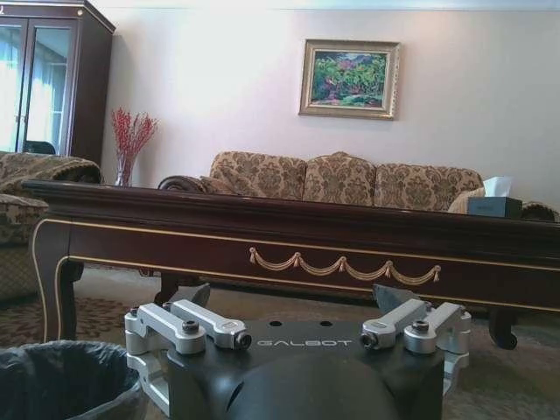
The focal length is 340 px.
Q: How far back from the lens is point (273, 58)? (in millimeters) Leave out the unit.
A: 2976
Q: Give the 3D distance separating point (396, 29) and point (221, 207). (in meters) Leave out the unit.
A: 2.78
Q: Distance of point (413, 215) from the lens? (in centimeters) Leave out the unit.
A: 77
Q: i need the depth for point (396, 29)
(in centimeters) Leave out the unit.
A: 286
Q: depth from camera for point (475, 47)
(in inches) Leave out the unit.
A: 109
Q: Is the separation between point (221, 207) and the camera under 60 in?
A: yes
